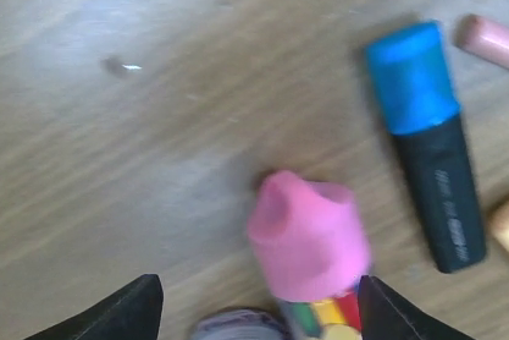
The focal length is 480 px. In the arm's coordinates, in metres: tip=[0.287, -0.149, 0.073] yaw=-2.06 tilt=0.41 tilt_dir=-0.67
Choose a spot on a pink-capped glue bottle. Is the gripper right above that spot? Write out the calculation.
Pink-capped glue bottle: pixel (306, 236)
Spot straight below the gripper: (255, 240)
Offset right in the picture ~ 0.017 m
Offset up in the picture ~ 0.006 m
Picture right, in the arm's axes = (cos(yaw), sin(yaw)) = (cos(-2.06), sin(-2.06)) = (-0.470, -0.883)
Picture up, in the arm's axes = (-sin(yaw), cos(yaw)) = (0.883, -0.470)
Move = offset right * picture right + offset up * picture up = 0.017 * (-0.470, -0.883) + 0.006 * (0.883, -0.470) = (-0.003, -0.018) m
New position = tip + move = (0.287, -0.149) + (-0.003, -0.018) = (0.284, -0.167) m
Distance to move = sqrt((-0.003)**2 + (-0.018)**2) = 0.018 m
Lined up (within 0.02 m)? 0.018 < 0.02, so yes
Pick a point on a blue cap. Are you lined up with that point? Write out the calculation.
Blue cap: pixel (407, 65)
Spot straight below the gripper: (255, 240)
Offset right in the picture ~ 0.054 m
Offset up in the picture ~ 0.059 m
Picture right, in the arm's axes = (cos(yaw), sin(yaw)) = (cos(-2.06), sin(-2.06)) = (-0.470, -0.883)
Picture up, in the arm's axes = (-sin(yaw), cos(yaw)) = (0.883, -0.470)
Move = offset right * picture right + offset up * picture up = 0.054 * (-0.470, -0.883) + 0.059 * (0.883, -0.470) = (0.027, -0.075) m
New position = tip + move = (0.287, -0.149) + (0.027, -0.075) = (0.314, -0.224) m
Distance to move = sqrt(0.027**2 + (-0.075)**2) = 0.080 m
Lined up (within 0.02 m)? 0.080 >= 0.02, so no
